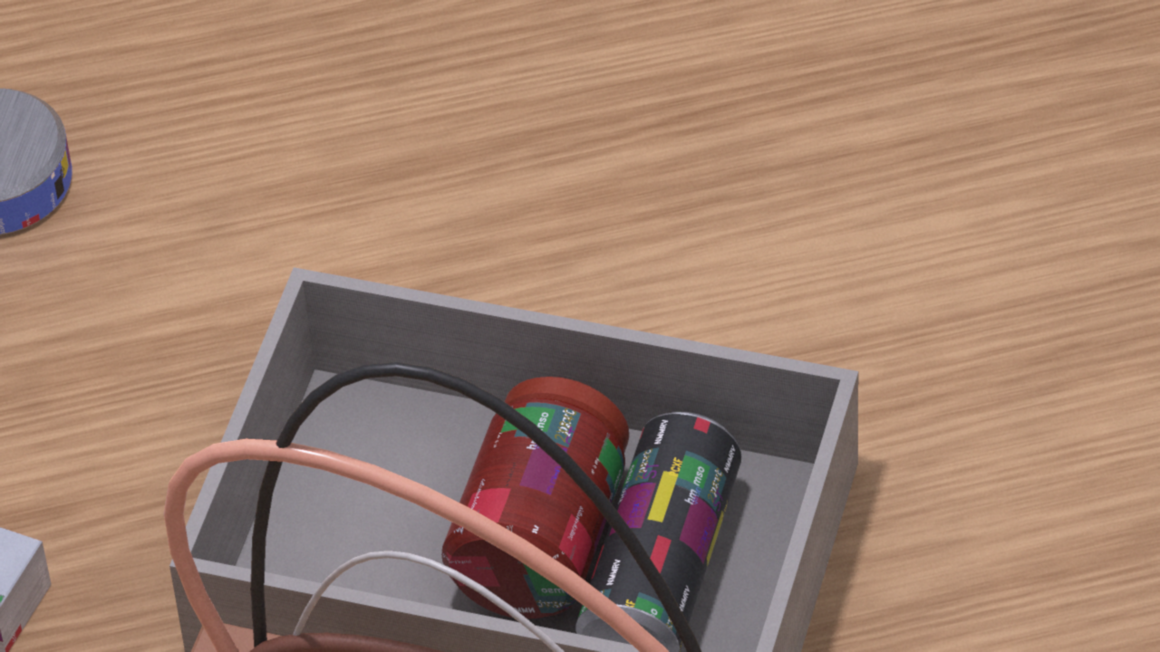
Q1. Determine the distance from the jar near (539, 493) to the can near (666, 522).
A1. About 7 cm

Q2. i need the depth for the jar near (539, 493)
A2. About 232 cm

Q3. For this image, is the can near (666, 522) less than 100 cm away from the camera?
A3. No

Q4. is the camera less than 300 cm away from the surface at (20, 581)
A4. Yes

Q5. How far does the camera sit from the surface at (883, 62)?
A5. About 260 cm

